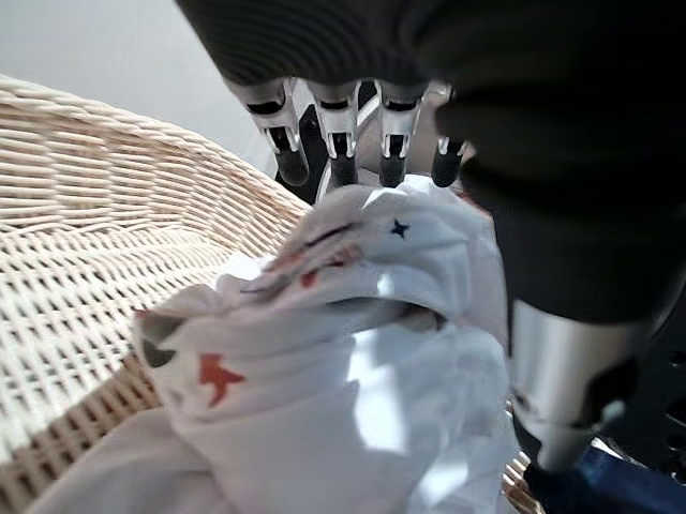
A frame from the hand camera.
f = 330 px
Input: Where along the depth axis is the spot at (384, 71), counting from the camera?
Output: 7.2 cm
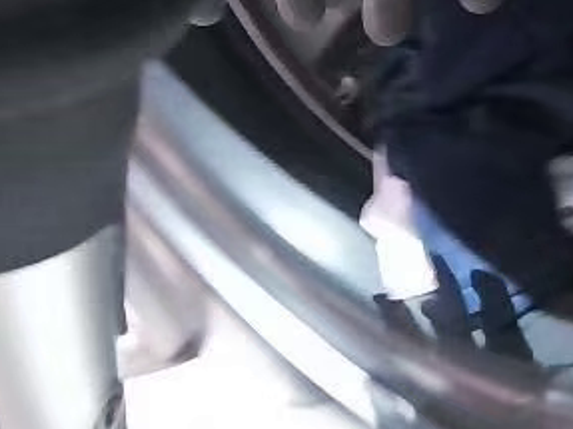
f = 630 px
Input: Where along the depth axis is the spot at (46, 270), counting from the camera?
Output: 7.6 cm
